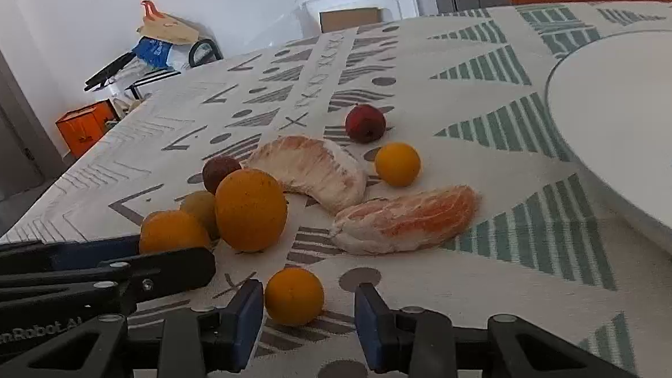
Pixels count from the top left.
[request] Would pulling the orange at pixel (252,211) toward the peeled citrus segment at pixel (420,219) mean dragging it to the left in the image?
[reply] No
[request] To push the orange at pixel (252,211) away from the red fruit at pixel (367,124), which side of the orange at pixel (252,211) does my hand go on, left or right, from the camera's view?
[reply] Right
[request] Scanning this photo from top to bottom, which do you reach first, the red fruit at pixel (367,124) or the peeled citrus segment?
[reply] The red fruit
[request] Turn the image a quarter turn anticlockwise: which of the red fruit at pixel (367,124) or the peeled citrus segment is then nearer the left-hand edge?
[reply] The red fruit
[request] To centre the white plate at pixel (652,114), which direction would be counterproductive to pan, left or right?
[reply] Left
